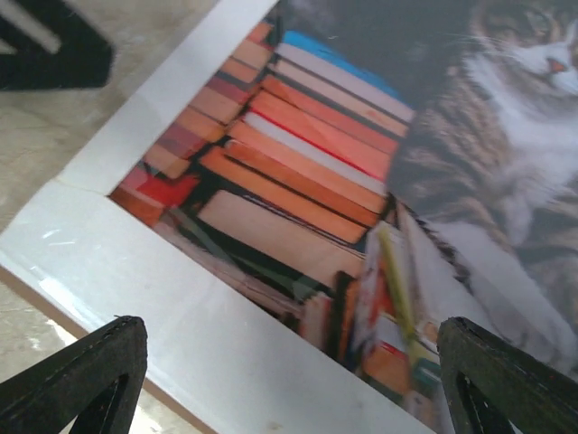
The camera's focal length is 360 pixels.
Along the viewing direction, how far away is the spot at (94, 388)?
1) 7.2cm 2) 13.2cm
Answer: 1)
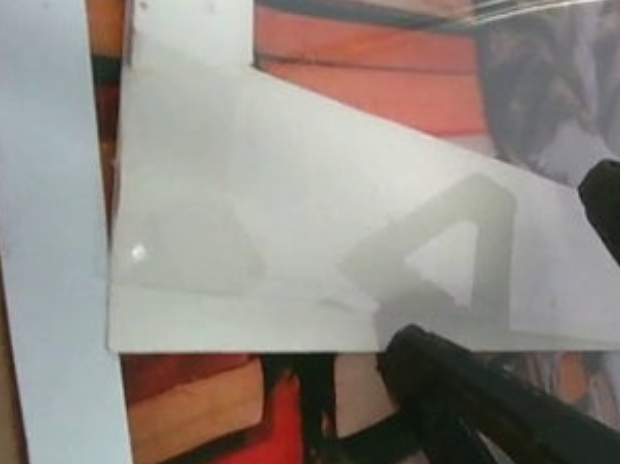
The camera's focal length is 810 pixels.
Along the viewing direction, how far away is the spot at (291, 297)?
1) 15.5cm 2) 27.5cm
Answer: 1)
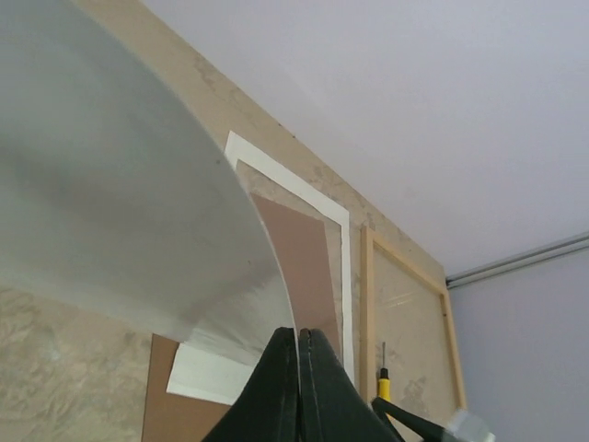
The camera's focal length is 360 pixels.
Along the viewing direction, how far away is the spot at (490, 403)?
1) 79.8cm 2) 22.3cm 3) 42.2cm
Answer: 1)
